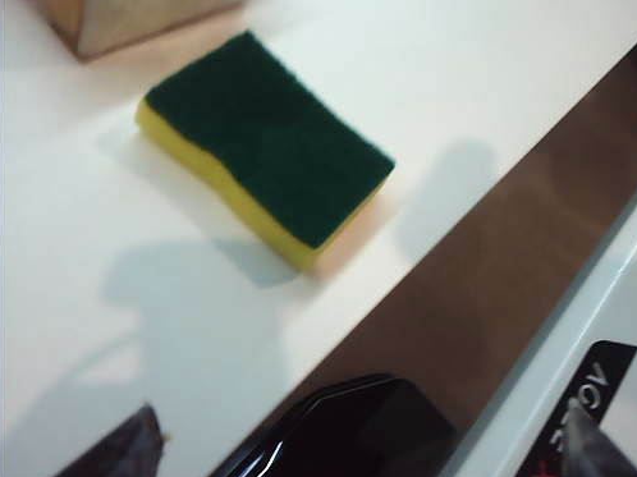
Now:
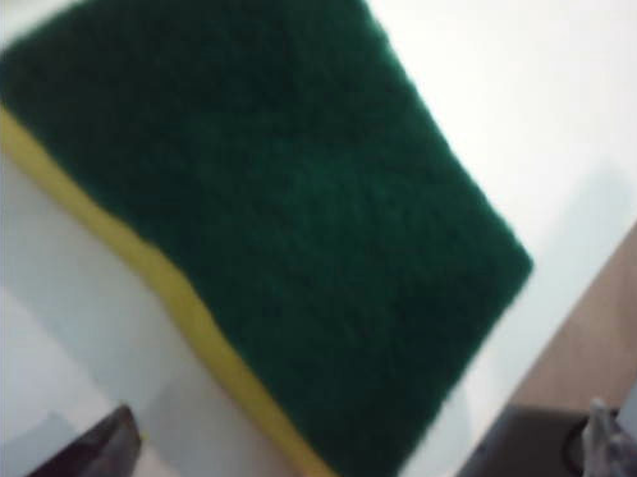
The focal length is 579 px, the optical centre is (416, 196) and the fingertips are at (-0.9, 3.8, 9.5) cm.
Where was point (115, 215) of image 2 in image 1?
[190, 137]
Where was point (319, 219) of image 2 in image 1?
[276, 147]
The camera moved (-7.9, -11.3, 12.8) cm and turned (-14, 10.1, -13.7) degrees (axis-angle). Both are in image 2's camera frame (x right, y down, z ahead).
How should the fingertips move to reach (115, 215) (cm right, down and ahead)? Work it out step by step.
Same point in image 1: (190, 137)
Lens distortion: small
Without the rotation = (190, 137) rotated by (14, -10.1, 13.7) degrees = (84, -101)
Shift in y = -101 - 215 = -316 px
Pixels from centre = -101 - 196 = -297 px
Depth = (focal length · move down - pixels from centre · move ahead) / shift = (579 · (-11.3) - (-297) · 12.8) / (-316) = (-6542.7 - (-3801.6)) / (-316) = -2741.1 / (-316) = 8.7 cm
Right of the camera = (x - centre x) · depth / focal length = (115 - 416) · 8.7 / 579 = -4.5 cm
Down from the camera = (y - centre y) · depth / focal length = (215 - 196) · 8.7 / 579 = 0.3 cm
From the fingertips = (right, down, depth) - fingertips = (-4.5, 0.3, 8.7) - (-0.9, 3.8, 9.5) = (-3.6, -3.5, -0.8) cm
Would closing now pinch that exact spot? no
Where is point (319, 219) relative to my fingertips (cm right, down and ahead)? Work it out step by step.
Same point in image 1: (276, 147)
Lens distortion: small
Without the rotation = (276, 147) rotated by (14, -10.1, 13.7) degrees = (186, -58)
Shift in y = -58 - 219 = -277 px
Pixels from centre = -58 - 196 = -254 px
Depth = (focal length · move down - pixels from centre · move ahead) / shift = (579 · (-11.3) - (-254) · 12.8) / (-277) = (-6542.7 - (-3251.2)) / (-277) = -3291.5 / (-277) = 11.9 cm
Right of the camera = (x - centre x) · depth / focal length = (319 - 416) · 11.9 / 579 = -2.0 cm
Down from the camera = (y - centre y) · depth / focal length = (219 - 196) · 11.9 / 579 = 0.5 cm
From the fingertips = (right, down, depth) - fingertips = (-2.0, 0.5, 11.9) - (-0.9, 3.8, 9.5) = (-1.1, -3.3, 2.4) cm
Would closing now pinch that exact spot? no
